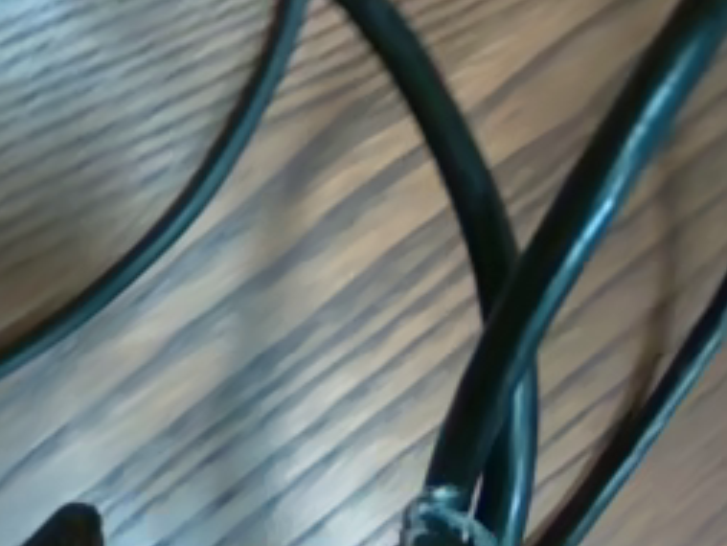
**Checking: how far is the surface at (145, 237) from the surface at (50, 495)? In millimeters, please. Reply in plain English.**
distance from the surface at (145, 237) to the surface at (50, 495) is roughly 43 millimeters

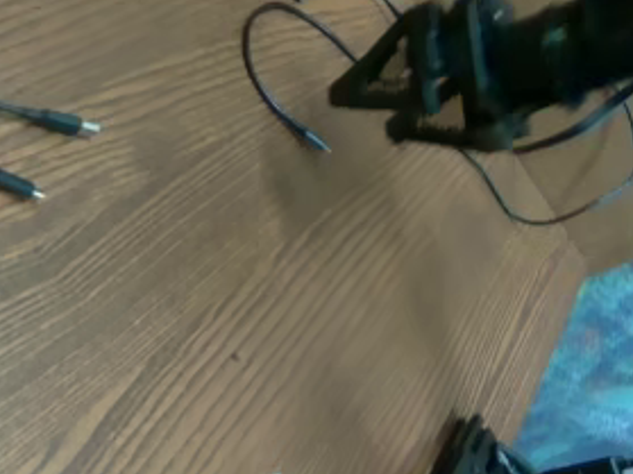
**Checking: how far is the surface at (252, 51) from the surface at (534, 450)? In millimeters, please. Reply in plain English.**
distance from the surface at (252, 51) to the surface at (534, 450) is roughly 788 millimeters

